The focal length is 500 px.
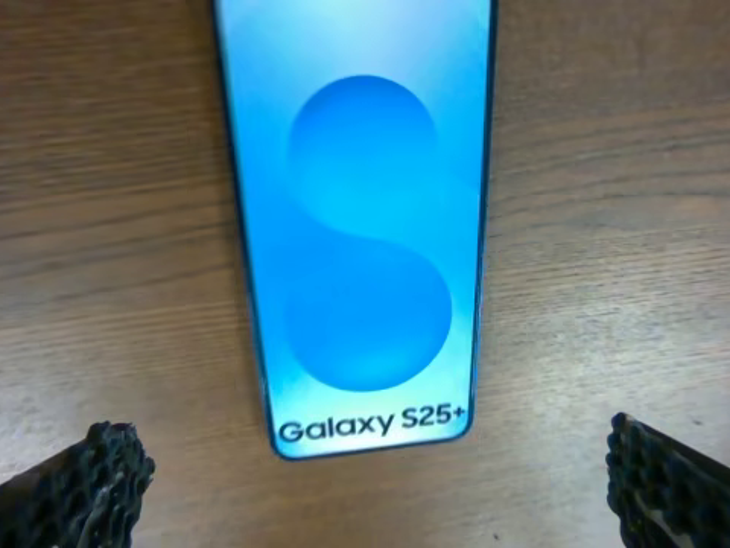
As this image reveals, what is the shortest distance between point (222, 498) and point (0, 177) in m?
0.137

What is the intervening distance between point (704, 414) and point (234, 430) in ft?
0.671

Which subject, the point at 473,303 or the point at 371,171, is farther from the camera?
the point at 473,303

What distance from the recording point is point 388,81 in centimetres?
13.7

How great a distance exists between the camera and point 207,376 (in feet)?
0.580

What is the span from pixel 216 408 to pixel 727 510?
15.8 cm

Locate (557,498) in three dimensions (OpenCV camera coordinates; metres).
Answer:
(0.088, 0.103, 0.222)

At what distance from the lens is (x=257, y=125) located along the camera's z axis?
0.455 ft

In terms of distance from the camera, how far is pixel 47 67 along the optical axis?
5.41 inches

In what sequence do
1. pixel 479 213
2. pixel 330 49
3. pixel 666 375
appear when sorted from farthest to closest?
pixel 666 375
pixel 479 213
pixel 330 49

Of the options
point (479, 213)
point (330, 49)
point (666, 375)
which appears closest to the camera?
point (330, 49)

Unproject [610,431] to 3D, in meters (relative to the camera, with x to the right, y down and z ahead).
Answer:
(0.107, 0.069, 0.211)

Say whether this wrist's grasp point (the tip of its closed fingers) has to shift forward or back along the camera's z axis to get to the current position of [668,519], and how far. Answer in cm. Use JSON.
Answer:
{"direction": "back", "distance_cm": 1.8}

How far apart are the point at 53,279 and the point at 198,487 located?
95mm

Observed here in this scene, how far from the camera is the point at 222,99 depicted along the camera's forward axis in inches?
5.63

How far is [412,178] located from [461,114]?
0.076 ft

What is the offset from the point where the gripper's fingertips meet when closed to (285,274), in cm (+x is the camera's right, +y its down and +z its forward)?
(-2.7, -3.4, 6.0)

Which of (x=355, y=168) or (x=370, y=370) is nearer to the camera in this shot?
(x=355, y=168)

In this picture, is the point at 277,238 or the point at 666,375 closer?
the point at 277,238

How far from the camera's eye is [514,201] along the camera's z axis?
0.168 meters

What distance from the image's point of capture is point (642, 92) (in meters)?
0.161

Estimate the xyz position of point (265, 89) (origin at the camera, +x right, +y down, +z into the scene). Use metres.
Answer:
(-0.027, -0.050, 0.135)

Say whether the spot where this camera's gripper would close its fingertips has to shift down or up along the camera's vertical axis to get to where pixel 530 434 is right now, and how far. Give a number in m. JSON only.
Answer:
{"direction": "down", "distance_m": 0.034}

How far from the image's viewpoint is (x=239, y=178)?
0.145 m

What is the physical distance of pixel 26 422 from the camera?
174 mm

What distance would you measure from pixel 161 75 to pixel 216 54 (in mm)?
17

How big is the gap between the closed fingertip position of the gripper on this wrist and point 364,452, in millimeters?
97
